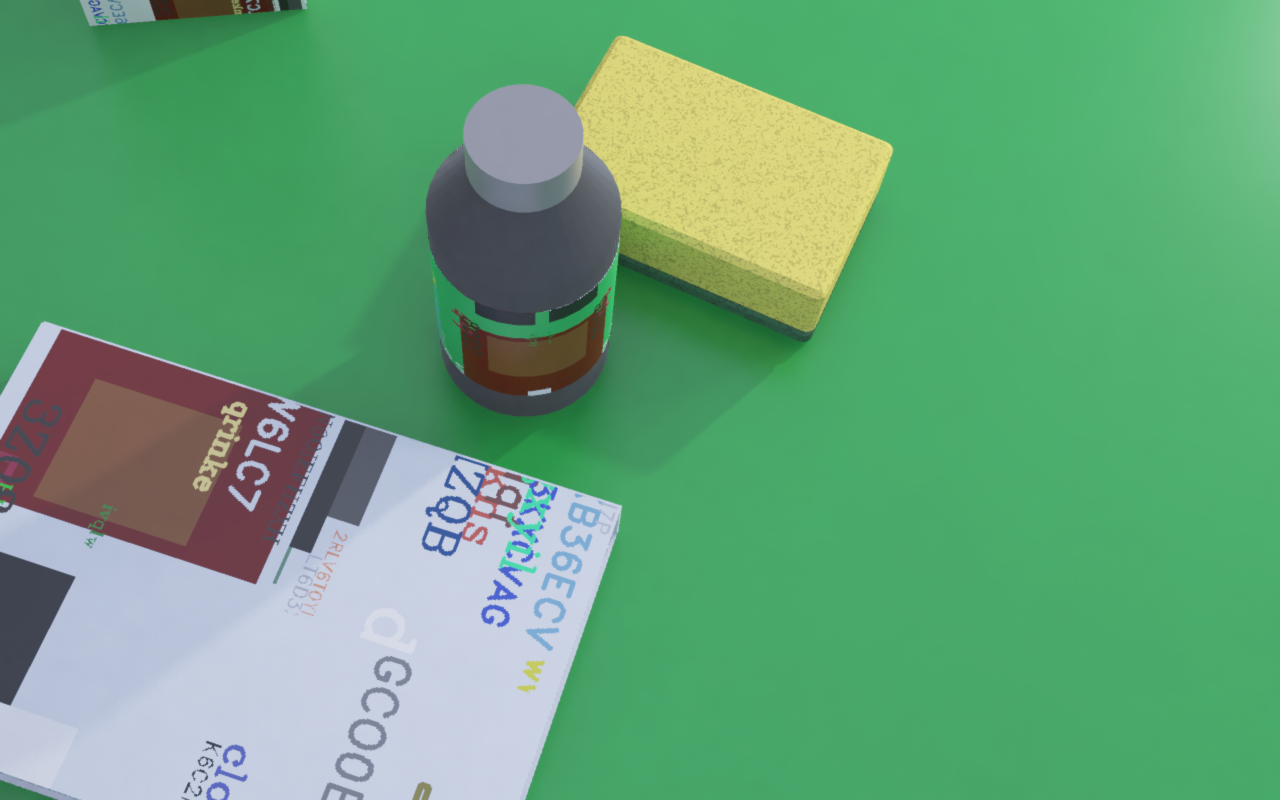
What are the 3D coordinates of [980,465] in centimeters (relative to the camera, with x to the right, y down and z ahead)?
(10.5, 2.0, 48.0)

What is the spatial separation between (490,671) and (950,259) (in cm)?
20.7

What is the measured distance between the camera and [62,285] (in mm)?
486

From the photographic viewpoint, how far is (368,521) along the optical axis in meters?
0.44

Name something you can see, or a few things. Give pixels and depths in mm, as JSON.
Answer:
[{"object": "bottle", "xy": [524, 254], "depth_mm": 401}]

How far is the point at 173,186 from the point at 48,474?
113 millimetres

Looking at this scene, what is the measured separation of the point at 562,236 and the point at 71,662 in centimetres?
17.4

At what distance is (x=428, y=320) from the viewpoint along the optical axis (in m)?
0.49

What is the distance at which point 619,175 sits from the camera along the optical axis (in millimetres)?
480

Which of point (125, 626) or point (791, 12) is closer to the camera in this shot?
point (125, 626)

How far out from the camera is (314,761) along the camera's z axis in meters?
0.41

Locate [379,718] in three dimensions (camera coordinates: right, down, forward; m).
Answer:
(-0.069, 0.085, 0.414)

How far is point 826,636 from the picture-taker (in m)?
0.45

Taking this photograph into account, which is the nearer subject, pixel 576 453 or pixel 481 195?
pixel 481 195

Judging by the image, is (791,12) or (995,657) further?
(791,12)

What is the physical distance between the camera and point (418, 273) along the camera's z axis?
49.6 centimetres

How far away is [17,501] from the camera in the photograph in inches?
17.07

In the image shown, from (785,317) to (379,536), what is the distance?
0.469 ft
